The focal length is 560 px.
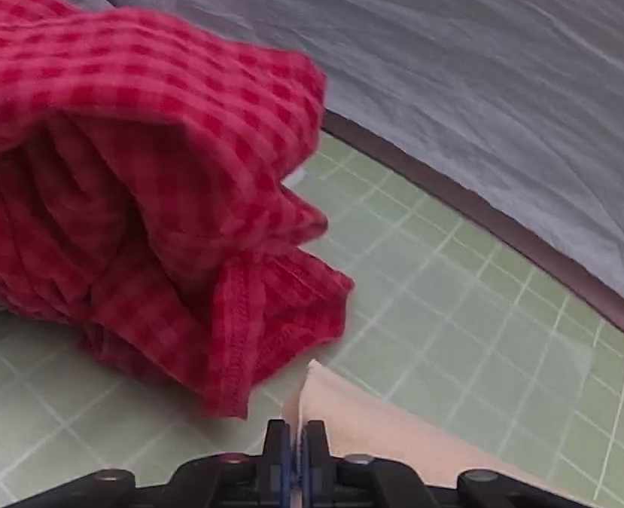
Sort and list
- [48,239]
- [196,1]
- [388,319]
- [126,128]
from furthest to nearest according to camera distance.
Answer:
1. [196,1]
2. [388,319]
3. [48,239]
4. [126,128]

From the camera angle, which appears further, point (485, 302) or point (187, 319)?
point (485, 302)

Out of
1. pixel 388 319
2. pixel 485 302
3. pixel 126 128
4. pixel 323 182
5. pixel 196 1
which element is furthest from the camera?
pixel 196 1

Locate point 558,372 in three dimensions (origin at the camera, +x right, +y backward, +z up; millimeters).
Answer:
(184, -384, -85)

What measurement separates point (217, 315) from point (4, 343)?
14.1cm

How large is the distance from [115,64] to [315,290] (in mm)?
189

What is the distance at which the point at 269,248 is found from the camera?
0.252 m

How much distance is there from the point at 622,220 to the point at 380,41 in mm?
270

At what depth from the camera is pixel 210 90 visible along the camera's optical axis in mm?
207

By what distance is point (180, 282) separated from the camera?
257 mm

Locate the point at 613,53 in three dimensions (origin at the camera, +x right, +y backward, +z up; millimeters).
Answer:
(237, -379, 162)

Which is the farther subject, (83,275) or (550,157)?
(550,157)

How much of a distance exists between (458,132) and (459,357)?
0.218 m

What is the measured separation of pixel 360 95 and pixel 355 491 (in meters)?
0.471

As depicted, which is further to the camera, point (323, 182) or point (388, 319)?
point (323, 182)

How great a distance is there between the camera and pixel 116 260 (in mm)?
265

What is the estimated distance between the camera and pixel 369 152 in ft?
1.734

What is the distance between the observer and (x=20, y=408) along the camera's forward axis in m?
0.257

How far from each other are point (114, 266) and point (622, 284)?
41.1 cm

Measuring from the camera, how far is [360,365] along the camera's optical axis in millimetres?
340

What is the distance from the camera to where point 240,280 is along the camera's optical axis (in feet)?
0.804

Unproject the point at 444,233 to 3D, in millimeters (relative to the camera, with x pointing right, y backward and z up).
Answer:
(113, -470, 18)

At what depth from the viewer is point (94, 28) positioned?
20.7 centimetres
